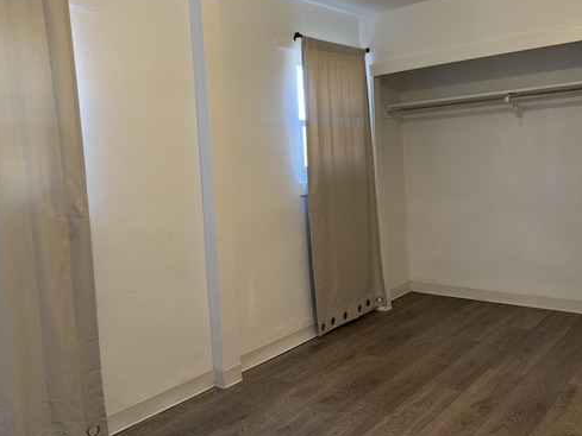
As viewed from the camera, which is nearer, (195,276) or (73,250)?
(73,250)

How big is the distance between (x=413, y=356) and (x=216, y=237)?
1.54 metres

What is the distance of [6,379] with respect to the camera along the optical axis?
225 cm

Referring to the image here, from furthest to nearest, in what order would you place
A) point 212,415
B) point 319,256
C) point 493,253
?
point 493,253 → point 319,256 → point 212,415

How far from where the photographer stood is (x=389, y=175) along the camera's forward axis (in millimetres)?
4961

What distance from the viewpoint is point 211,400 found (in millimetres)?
3124

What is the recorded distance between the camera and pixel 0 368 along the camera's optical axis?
2.23 m

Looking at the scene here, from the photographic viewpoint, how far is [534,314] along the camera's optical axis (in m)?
4.38

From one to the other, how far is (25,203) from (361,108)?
112 inches

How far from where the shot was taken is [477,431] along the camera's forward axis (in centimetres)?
265

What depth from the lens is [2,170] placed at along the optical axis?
7.28 ft

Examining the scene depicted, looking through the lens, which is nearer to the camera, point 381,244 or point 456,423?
point 456,423

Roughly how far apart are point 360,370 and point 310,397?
1.60 feet

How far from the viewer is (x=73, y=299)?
2.50 m

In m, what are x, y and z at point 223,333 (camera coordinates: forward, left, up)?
(3.28, 0.41, -0.69)

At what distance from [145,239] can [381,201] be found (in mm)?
2417

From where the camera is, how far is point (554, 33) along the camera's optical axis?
3692 mm

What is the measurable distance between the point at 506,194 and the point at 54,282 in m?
3.66

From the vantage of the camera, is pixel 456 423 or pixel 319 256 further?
pixel 319 256

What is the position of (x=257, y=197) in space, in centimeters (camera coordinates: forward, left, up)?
(362, 22, 14)

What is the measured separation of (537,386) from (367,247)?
1701mm

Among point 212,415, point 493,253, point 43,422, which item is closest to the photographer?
point 43,422

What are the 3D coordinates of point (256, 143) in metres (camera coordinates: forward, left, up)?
(3.59, 0.23, 0.50)
